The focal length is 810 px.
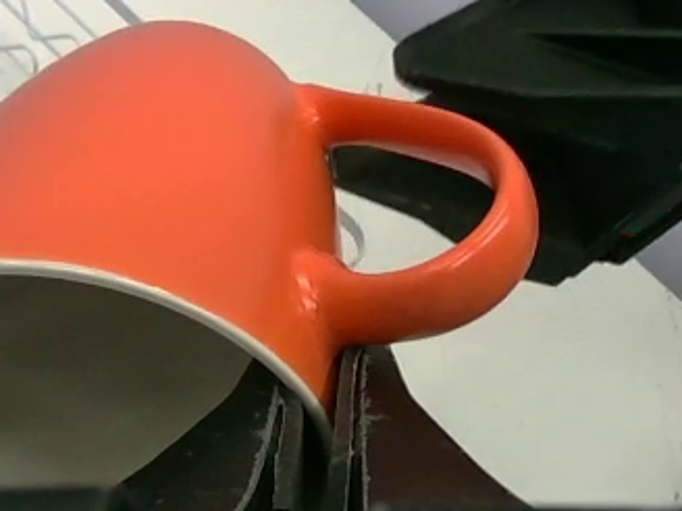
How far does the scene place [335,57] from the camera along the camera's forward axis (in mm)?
776

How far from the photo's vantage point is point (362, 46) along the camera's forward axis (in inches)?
31.75

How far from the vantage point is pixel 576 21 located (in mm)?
195

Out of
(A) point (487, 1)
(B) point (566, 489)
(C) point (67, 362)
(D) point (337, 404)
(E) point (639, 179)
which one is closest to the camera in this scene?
(D) point (337, 404)

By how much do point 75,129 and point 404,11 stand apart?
2.619 feet

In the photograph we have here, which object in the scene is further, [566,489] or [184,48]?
[566,489]

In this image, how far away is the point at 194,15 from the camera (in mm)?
728

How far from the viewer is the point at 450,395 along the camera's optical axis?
565mm

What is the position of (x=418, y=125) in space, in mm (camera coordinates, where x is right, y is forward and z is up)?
(15, 156, 25)

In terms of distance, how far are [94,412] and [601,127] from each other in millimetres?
127

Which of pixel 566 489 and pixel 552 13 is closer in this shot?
pixel 552 13

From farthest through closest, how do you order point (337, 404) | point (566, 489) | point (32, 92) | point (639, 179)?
point (566, 489) → point (639, 179) → point (32, 92) → point (337, 404)

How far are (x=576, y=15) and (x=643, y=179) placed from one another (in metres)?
0.046

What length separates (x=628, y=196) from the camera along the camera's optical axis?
8.39 inches

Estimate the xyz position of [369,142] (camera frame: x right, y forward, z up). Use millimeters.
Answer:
(6, 161, 22)

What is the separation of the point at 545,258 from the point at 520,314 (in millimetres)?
429

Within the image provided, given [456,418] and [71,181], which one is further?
[456,418]

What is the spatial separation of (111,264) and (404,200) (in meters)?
0.114

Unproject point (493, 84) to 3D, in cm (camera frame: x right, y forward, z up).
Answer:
(3.3, 17.4, 3.7)

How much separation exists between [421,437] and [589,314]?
2.048 ft

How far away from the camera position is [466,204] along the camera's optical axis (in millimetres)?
209

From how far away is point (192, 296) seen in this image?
0.104 m

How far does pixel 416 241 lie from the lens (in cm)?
65.0
